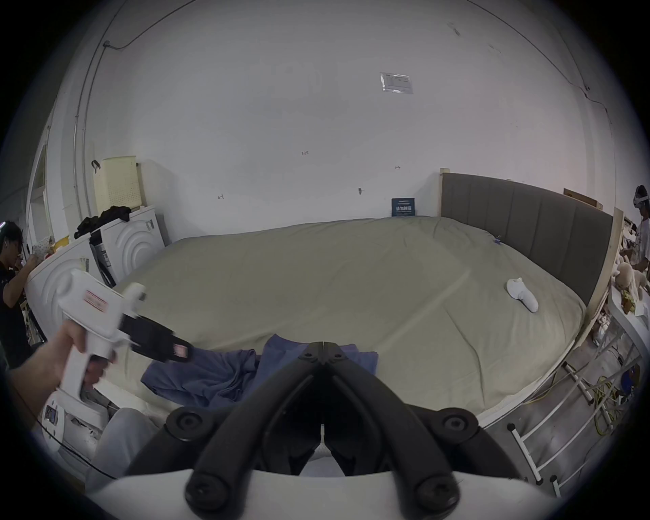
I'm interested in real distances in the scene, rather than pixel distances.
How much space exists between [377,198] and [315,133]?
1.973 feet

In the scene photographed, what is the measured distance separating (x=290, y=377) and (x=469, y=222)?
1.162m

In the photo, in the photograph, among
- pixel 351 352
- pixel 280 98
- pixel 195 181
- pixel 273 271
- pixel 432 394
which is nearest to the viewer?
pixel 432 394

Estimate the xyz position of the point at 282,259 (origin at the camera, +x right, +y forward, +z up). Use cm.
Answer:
(-16.3, 73.5, 0.3)

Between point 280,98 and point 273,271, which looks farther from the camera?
point 280,98

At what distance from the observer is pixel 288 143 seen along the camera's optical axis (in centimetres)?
108.6

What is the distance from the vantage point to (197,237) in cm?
120.4

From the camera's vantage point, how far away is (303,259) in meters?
0.718

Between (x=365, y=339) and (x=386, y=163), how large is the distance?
1.172 meters

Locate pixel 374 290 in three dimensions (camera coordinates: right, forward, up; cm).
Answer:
(13.2, 50.3, -8.3)

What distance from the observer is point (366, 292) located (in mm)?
500

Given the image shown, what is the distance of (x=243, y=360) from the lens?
11.77 inches

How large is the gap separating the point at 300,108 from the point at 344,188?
2.033 ft

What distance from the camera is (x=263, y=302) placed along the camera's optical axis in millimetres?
492

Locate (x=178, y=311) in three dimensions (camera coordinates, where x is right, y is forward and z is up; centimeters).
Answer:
(-44.5, 46.5, -15.5)

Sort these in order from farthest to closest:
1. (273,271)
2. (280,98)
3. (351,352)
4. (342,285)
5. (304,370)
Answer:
(280,98) > (273,271) > (342,285) > (351,352) > (304,370)

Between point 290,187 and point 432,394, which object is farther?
point 290,187

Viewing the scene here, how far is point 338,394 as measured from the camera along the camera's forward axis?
7.5 cm

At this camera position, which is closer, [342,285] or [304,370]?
[304,370]

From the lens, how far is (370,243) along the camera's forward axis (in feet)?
2.636

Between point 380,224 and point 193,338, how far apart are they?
100.8 cm

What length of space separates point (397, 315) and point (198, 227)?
4.944ft

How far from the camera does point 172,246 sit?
3.511 feet
